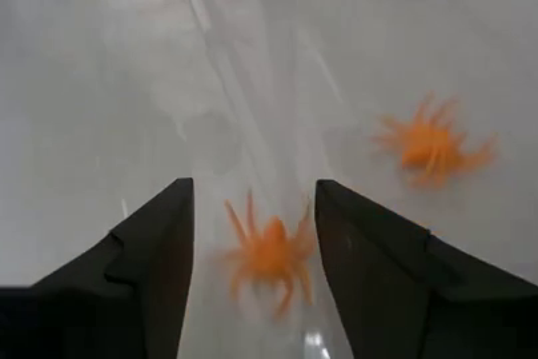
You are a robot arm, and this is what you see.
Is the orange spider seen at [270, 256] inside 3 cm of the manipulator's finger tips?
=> Yes.
